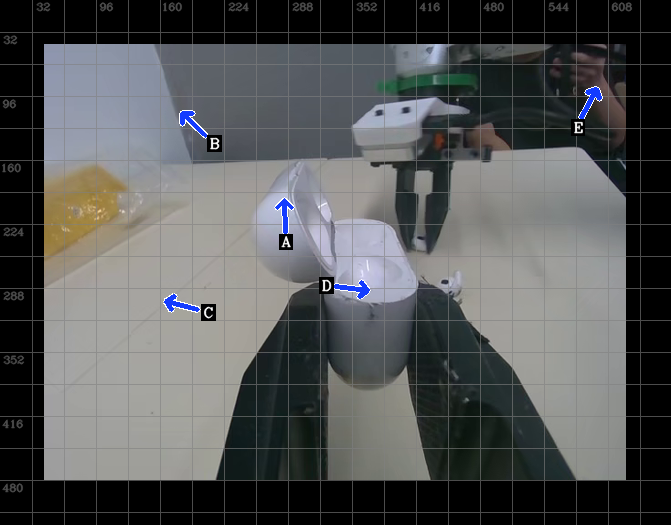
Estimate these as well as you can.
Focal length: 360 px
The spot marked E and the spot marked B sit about 97.5 cm from each other.
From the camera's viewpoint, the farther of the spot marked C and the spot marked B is the spot marked B.
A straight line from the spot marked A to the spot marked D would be 2.6 cm long.
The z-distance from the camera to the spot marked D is 7.6 cm.
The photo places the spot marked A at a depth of 7.8 cm.
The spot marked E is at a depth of 80.6 cm.
